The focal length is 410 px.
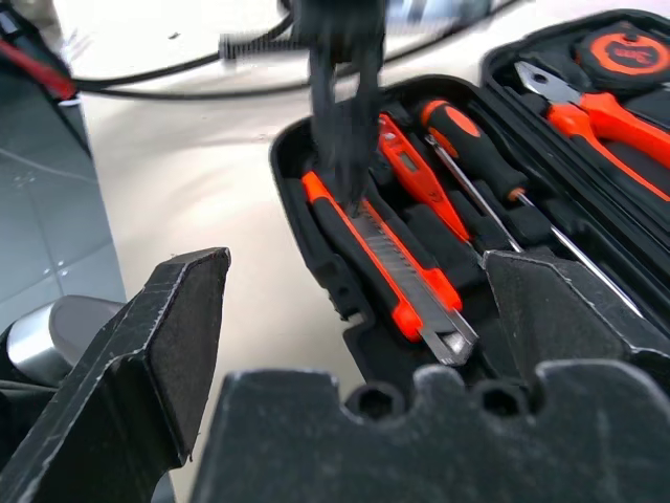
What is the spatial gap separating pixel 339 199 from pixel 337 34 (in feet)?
0.261

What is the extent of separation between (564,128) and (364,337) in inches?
6.61

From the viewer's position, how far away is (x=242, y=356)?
0.676ft

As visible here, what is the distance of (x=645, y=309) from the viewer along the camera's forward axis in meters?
0.180

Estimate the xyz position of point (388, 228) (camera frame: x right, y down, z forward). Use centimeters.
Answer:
(3.0, -1.1, 20.9)

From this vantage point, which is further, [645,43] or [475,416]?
[645,43]

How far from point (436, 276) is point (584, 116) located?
5.40 inches

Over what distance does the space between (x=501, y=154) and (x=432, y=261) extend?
0.087m

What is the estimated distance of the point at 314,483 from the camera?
0.132ft

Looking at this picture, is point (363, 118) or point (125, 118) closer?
point (363, 118)

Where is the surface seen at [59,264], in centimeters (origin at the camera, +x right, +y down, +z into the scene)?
(-81.0, 4.4, 122.8)

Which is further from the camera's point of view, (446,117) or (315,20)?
(446,117)

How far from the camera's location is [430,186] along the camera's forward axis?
0.746 ft

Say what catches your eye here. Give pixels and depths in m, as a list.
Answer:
- orange-black utility knife (386,263): 0.198 m
- black-and-orange-handled screwdriver (471,149): 0.237 m
- small all-red screwdriver (422,178): 0.230 m

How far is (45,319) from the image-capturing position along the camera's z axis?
336 millimetres

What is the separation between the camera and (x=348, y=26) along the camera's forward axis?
0.162 metres

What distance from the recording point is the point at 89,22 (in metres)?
0.420

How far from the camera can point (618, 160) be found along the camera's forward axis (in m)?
0.213
